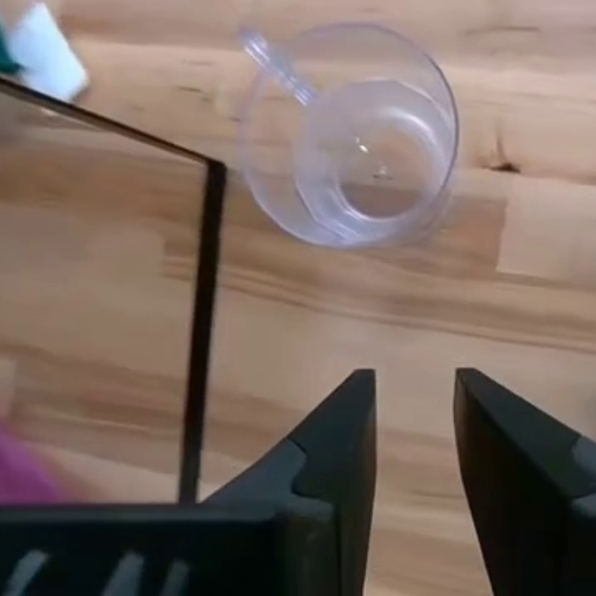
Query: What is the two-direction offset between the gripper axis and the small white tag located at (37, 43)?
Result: 18.8 centimetres left, 8.3 centimetres up
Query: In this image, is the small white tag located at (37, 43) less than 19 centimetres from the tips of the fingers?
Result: no
